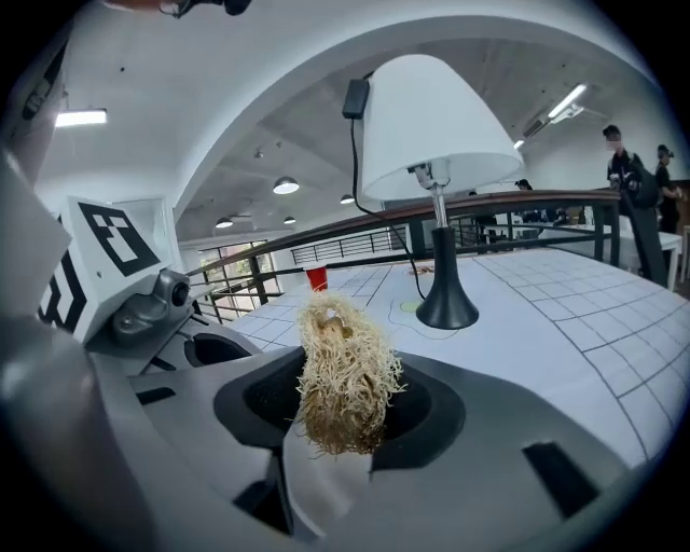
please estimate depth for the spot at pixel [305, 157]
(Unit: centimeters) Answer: The spot at pixel [305, 157] sits about 405.6 cm away.
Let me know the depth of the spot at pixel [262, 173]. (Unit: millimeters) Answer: Around 4114 mm.
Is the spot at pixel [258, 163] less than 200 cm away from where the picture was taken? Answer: no
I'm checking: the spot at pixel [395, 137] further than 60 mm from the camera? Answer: yes
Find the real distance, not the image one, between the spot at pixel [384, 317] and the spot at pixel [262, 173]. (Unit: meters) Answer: Straight line: 5.457 m.
